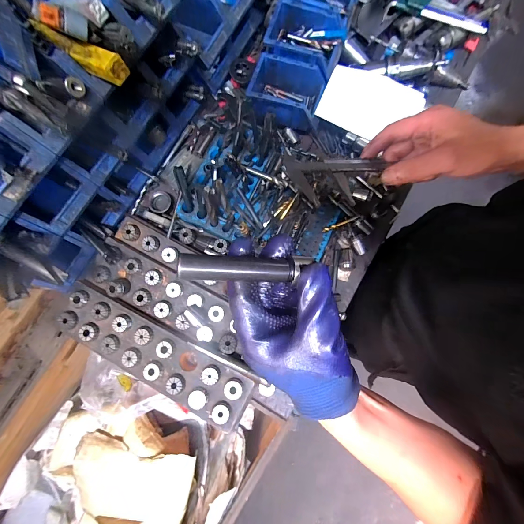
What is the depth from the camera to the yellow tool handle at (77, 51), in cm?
34.8
